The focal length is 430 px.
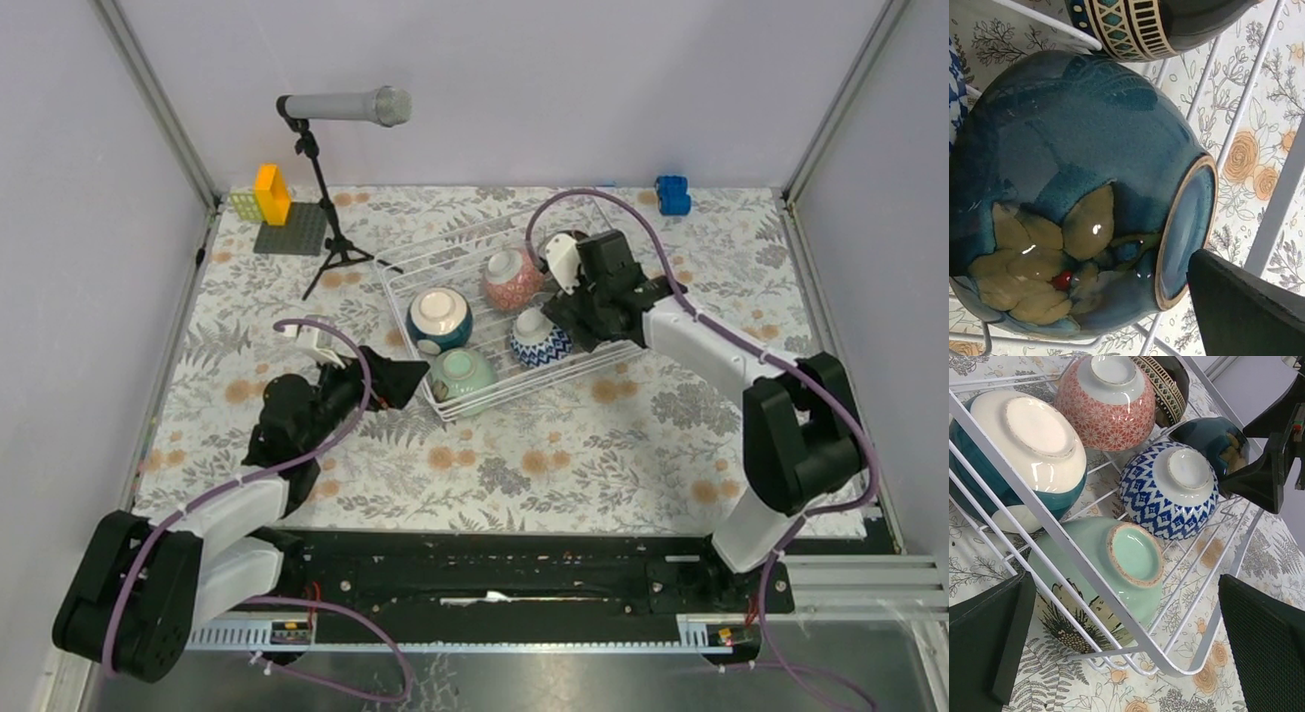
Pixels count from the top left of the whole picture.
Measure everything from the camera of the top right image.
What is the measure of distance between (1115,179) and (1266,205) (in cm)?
26.2

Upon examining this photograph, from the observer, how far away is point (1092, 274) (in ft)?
0.44

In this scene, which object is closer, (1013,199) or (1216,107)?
(1013,199)

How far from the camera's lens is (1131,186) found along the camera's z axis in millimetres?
132

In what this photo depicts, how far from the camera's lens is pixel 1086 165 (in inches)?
5.10

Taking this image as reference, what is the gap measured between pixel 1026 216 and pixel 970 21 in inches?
5.16

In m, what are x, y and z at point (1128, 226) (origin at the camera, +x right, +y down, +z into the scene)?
(0.000, 0.015, 0.133)

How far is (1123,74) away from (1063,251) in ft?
0.23

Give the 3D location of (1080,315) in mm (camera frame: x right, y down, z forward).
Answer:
(-16, 47, 141)

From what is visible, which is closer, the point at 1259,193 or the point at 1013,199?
the point at 1013,199

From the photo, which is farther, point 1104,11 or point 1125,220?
point 1104,11

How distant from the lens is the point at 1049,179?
12.7 centimetres

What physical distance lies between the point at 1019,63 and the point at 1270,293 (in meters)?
0.11

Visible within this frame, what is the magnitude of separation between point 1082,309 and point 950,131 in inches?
2.88

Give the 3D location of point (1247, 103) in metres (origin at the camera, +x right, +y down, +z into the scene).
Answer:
(0.087, -0.054, 0.329)

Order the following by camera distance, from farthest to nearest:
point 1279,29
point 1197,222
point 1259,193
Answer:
point 1259,193
point 1279,29
point 1197,222

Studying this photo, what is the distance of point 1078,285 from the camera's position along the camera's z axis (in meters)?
0.13

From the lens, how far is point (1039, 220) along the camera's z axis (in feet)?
0.41

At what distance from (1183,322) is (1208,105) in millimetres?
169

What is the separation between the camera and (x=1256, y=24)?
1.043 feet

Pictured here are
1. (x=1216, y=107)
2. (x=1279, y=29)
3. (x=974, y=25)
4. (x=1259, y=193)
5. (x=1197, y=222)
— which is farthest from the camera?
(x=1259, y=193)

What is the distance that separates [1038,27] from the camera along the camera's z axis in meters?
0.23

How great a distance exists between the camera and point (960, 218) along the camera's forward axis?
131 mm
